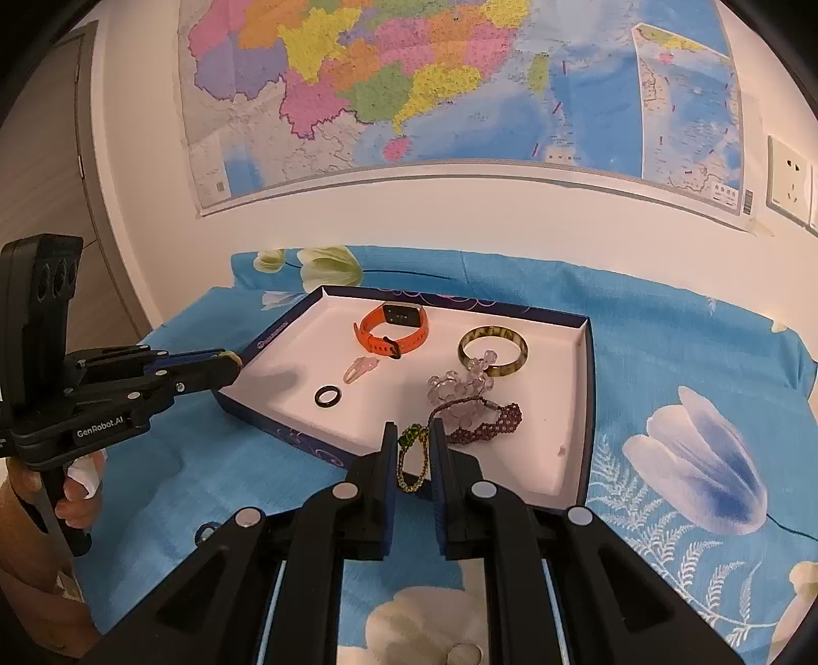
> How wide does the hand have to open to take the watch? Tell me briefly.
Around 2.7 inches, I'd say.
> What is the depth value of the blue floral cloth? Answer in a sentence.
That's 6.8 inches.
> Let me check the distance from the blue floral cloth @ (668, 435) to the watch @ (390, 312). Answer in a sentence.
I'd say 11.1 inches.
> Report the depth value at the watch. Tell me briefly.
Around 12.5 inches.
